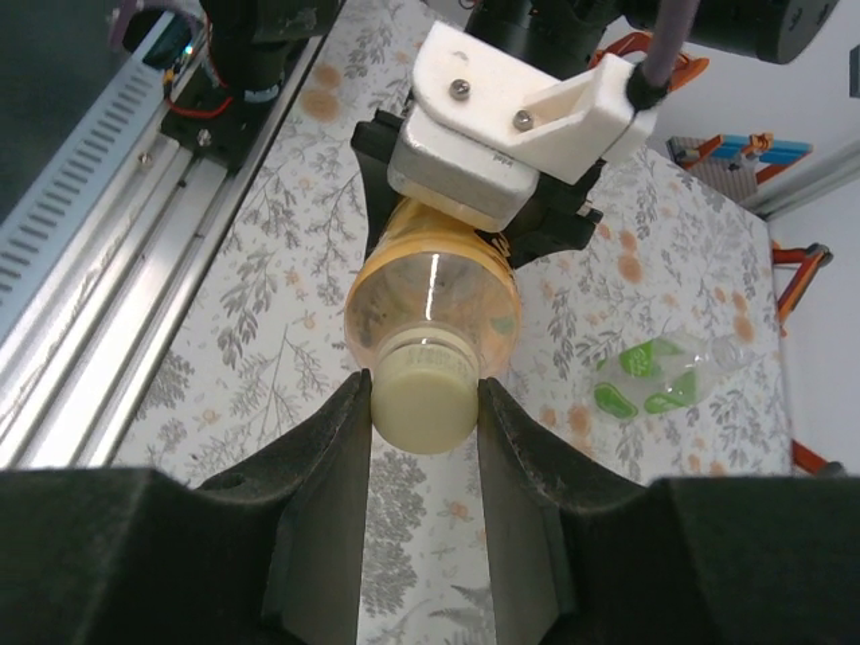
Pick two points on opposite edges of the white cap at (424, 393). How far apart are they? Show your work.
True span ≈ 3.6 cm
Opposite edges: (424, 328), (424, 453)
Span in the image = 453 − 328 = 125 px
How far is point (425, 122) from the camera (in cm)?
14.7
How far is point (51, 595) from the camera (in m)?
0.030
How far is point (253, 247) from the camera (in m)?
0.444
